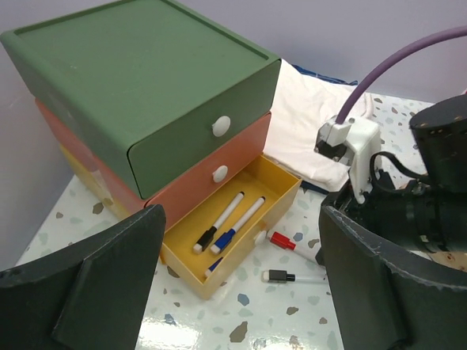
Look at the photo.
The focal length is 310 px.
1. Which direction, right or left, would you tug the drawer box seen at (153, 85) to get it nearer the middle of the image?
right
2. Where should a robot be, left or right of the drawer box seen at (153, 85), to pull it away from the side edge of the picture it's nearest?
right
